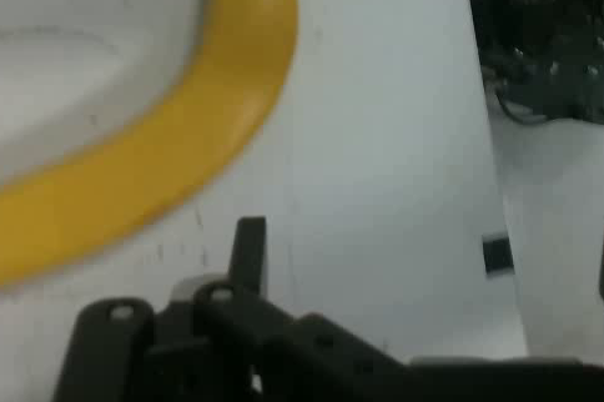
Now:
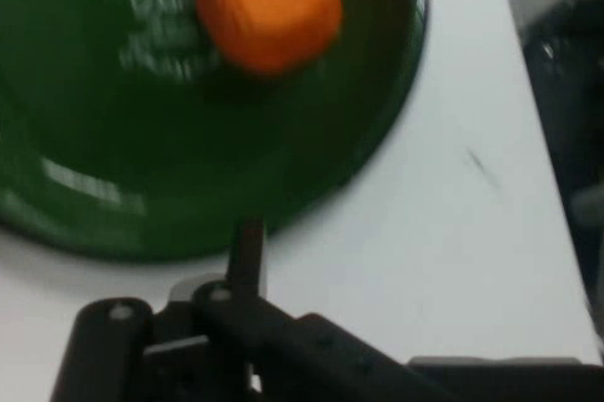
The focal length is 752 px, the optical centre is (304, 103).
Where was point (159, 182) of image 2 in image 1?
out of view
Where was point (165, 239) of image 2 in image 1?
out of view
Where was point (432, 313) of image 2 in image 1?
out of view
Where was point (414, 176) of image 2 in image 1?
out of view
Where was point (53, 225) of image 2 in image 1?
out of view
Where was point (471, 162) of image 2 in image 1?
out of view
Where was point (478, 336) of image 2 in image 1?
out of view
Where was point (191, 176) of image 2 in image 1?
out of view
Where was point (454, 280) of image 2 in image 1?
out of view
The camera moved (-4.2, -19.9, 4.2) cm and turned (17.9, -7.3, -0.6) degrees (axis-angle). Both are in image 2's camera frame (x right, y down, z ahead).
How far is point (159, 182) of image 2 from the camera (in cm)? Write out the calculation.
In image 1: out of view, so can't triangulate
Depth by eye ≈ 31.6 cm
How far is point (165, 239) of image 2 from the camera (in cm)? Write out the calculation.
In image 1: out of view, so can't triangulate
Depth by eye ≈ 30.3 cm
